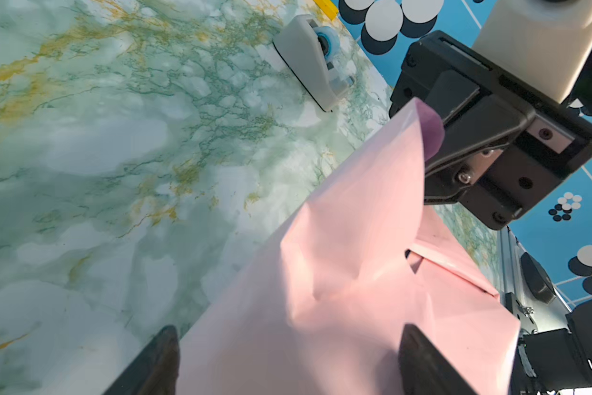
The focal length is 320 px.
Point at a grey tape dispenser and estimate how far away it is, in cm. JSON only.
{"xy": [310, 61], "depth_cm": 41.4}
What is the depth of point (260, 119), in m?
0.343
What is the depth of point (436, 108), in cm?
16.1
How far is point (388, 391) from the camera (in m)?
0.088
